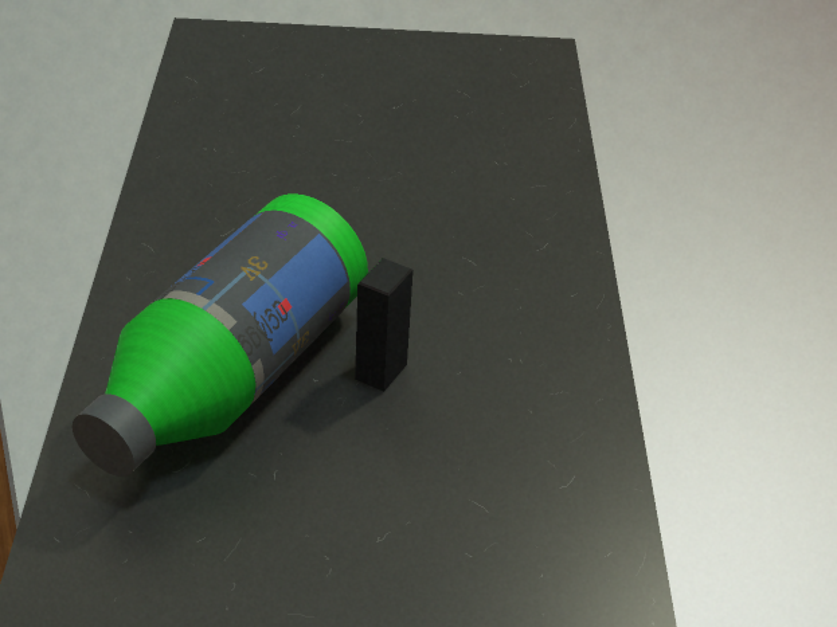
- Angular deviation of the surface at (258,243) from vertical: 87°
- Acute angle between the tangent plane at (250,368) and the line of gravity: 18°
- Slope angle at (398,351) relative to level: 90°
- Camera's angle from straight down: 49°
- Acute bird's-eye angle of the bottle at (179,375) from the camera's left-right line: 60°
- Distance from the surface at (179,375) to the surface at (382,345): 9.2cm
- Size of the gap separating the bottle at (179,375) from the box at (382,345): 1.6cm
